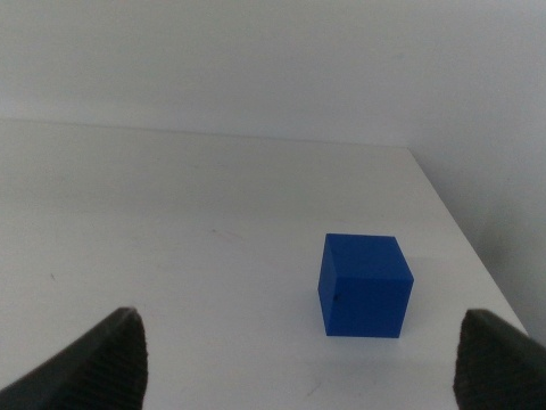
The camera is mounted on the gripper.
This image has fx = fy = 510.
### Which of the spot at pixel <248, 374> and the spot at pixel <503, 382> is at the front, depth-wise?
Options: the spot at pixel <503, 382> | the spot at pixel <248, 374>
the spot at pixel <503, 382>

### Range to the spot at pixel <296, 384>?
Options: 5.9 inches | 11.9 inches
11.9 inches

### What depth would a depth sensor at the camera report for the blue cube at pixel <364, 284>?
Options: 100.6 inches | 12.7 inches | 25.3 inches | 50.4 inches
12.7 inches

### How far does the camera sit from the spot at pixel <478, 17>?
Options: 22.9 inches | 82.5 inches | 43.4 inches
22.9 inches

### camera to the spot at pixel <191, 47> distance pls
Options: 23.0 inches | 38.7 inches
23.0 inches

### Depth reading at the spot at pixel <35, 325>?
Options: 2.8 inches | 1.3 inches | 12.9 inches | 6.0 inches
12.9 inches

